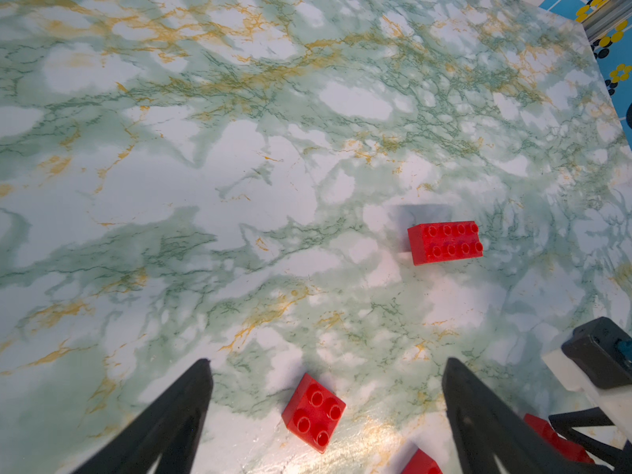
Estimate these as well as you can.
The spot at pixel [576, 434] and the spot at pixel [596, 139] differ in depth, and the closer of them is the spot at pixel [576, 434].
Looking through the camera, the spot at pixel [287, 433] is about 199 mm away.
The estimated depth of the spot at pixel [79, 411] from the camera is 164 mm.
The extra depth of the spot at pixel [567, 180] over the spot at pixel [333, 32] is 84 mm.
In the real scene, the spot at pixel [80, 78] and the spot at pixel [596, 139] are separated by 676 mm, point to point.
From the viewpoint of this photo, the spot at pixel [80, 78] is 195 mm away.
